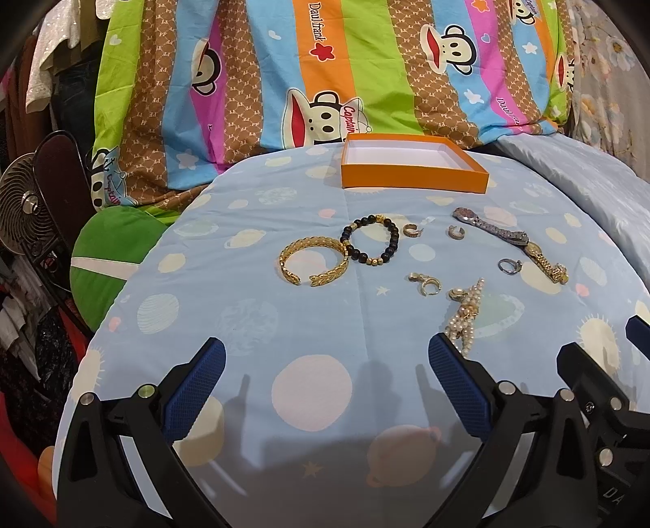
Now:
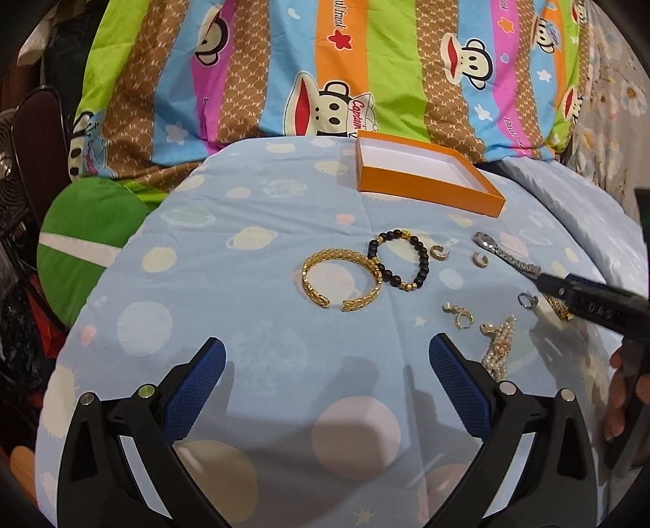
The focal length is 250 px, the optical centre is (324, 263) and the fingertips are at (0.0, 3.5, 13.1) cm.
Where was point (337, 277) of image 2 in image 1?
[313, 260]
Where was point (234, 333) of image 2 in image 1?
[224, 308]
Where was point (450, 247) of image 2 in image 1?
[425, 225]
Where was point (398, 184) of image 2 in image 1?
[380, 176]
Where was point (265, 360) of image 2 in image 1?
[244, 328]
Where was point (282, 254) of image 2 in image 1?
[268, 247]
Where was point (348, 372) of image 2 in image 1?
[311, 334]
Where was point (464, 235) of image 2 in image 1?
[443, 213]
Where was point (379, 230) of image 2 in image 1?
[355, 218]
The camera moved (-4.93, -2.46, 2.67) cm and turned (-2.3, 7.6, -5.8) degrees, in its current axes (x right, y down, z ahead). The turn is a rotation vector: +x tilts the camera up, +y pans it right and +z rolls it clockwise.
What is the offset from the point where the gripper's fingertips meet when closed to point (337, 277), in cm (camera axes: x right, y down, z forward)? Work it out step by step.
Match in image 1: (313, 260)
Lens distortion: small
With the camera's turn undone = (313, 260) rotated by (2.3, -7.6, 5.8) degrees = (280, 247)
Shift in x = 280 - 337 = -57 px
Pixels from centre = 280 - 324 = -44 px
Depth = (focal length * move right - pixels from centre * move ahead) / shift = (250 * (-4.93) - (-44) * 2.67) / (-57) = (-1232.5 - (-117.48)) / (-57) = -1115.02 / (-57) = 19.6 cm
Right of the camera = (x - centre x) * depth / focal length = (337 - 324) * 19.6 / 250 = 1.0 cm
Down from the camera = (y - centre y) * depth / focal length = (277 - 263) * 19.6 / 250 = 1.1 cm
Offset = (right, down, depth) - fingertips = (1.0, 1.1, 19.6) - (0.0, 3.5, 13.1) = (1.0, -2.4, 6.5) cm
Between the fingers? no
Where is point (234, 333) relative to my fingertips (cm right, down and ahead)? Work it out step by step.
Match in image 1: (224, 308)
Lens distortion: small
With the camera's turn undone = (224, 308) rotated by (2.3, -7.6, 5.8) degrees = (180, 288)
Shift in x = 180 - 234 = -54 px
Pixels from centre = 180 - 324 = -144 px
Depth = (focal length * move right - pixels from centre * move ahead) / shift = (250 * (-4.93) - (-144) * 2.67) / (-54) = (-1232.5 - (-384.48)) / (-54) = -848.02 / (-54) = 15.7 cm
Right of the camera ~ -6.1 cm
Down from the camera ~ 4.7 cm
Offset = (right, down, depth) - fingertips = (-6.1, 4.7, 15.7) - (0.0, 3.5, 13.1) = (-6.1, 1.2, 2.6) cm
Between the fingers? no
